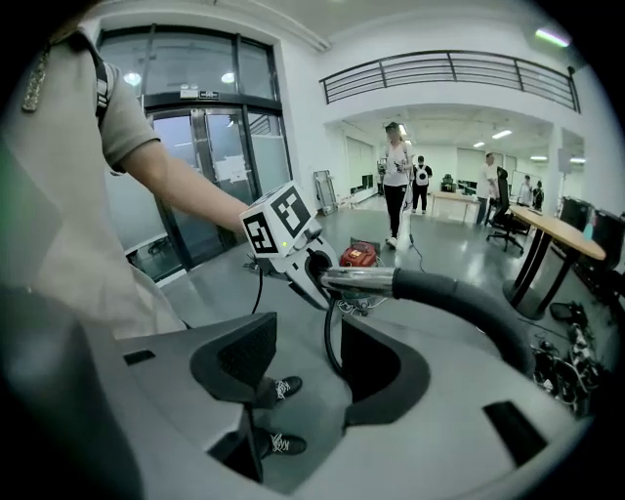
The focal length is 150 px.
Q: What depth would a depth sensor at the camera report for the point at <311, 150> in cm? Roughly is fine. Digits only.
A: 315
Q: Find the depth of the point at <319, 205>. In cm, please. Roughly is fine. Digits only.
A: 377
Q: Need depth of the point at <406, 237> from the camera. In cm, please. Roughly is fine. Digits only.
A: 209
Q: Measure the straight-line distance from the point at <325, 128> to the point at <203, 306>. In cm, please. Roughly is fine. Digits only.
A: 456
Q: The point at <430, 251> is how far from the camera in cm? Roughly is fine. Digits only.
A: 164
Q: The point at <325, 128>: less than 580 cm from camera?
A: Yes
Q: is the point at <400, 232> closer than 100 cm to the camera
A: No
